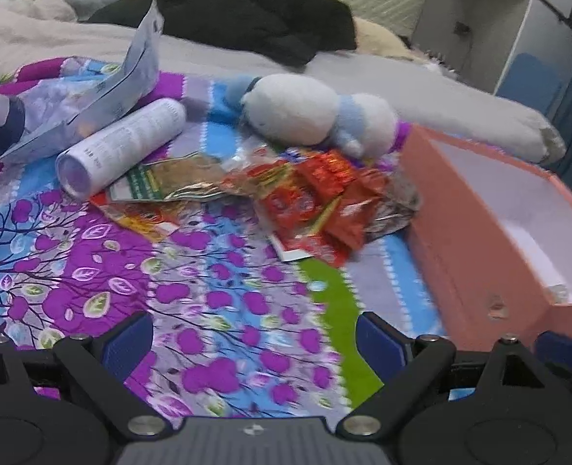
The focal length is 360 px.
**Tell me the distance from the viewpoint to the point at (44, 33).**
~53.0 centimetres

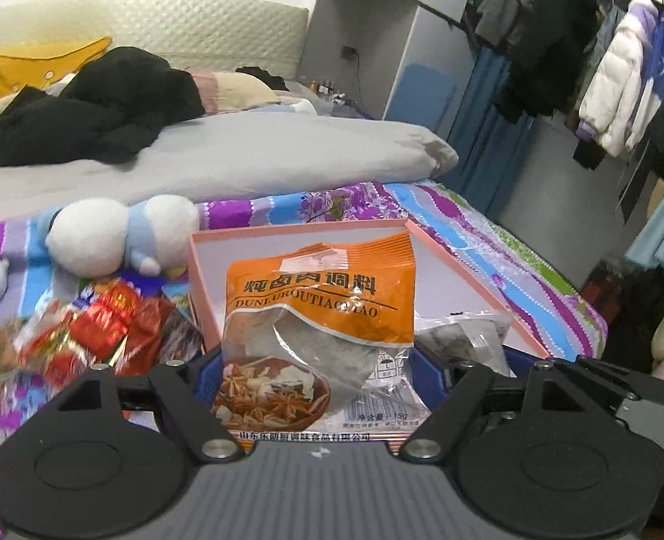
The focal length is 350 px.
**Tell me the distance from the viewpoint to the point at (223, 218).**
~55.2 centimetres

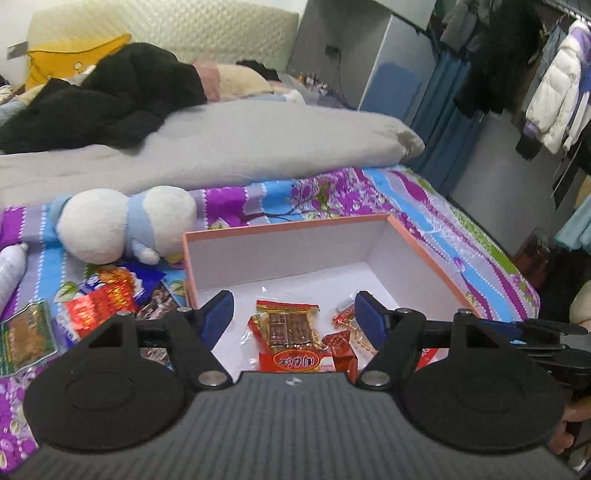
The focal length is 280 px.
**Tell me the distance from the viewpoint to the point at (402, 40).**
~151.8 centimetres

